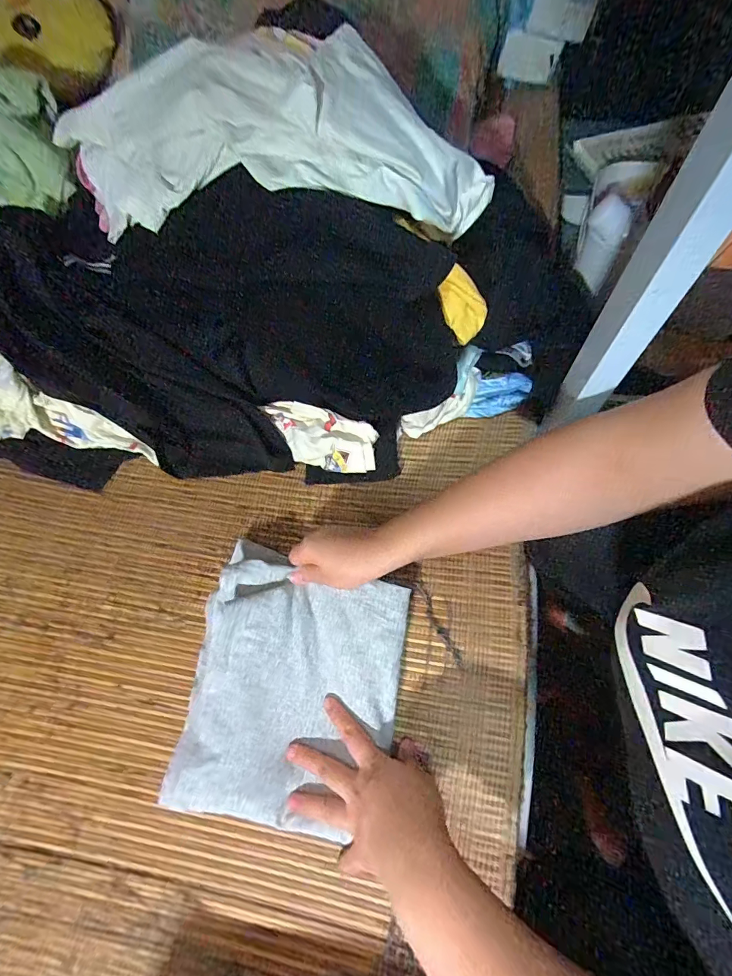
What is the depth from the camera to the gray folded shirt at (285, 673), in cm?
39.9
